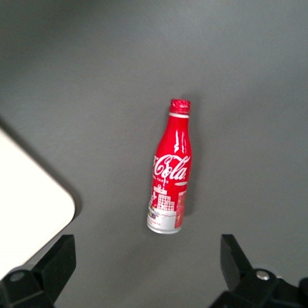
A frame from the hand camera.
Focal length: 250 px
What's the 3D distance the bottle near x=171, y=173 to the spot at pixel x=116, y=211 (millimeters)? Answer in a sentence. The segment joining the bottle near x=171, y=173 and the spot at pixel x=116, y=211 has a length of 123mm.
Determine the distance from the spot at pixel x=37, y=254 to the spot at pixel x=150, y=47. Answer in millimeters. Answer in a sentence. The distance from the spot at pixel x=37, y=254 to the spot at pixel x=150, y=47 is 363mm.
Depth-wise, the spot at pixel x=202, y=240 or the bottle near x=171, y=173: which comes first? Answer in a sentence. Of the two, the spot at pixel x=202, y=240 and the bottle near x=171, y=173, the one nearest the camera is the bottle near x=171, y=173.
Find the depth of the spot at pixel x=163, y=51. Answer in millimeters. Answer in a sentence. From the lens, the spot at pixel x=163, y=51 is about 339mm away.
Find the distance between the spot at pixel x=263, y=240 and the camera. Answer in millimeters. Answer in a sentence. The camera sees the spot at pixel x=263, y=240 at a depth of 394mm.
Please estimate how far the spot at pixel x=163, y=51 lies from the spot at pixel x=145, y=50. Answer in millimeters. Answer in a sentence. Measured point to point, the spot at pixel x=163, y=51 and the spot at pixel x=145, y=50 are 25mm apart.
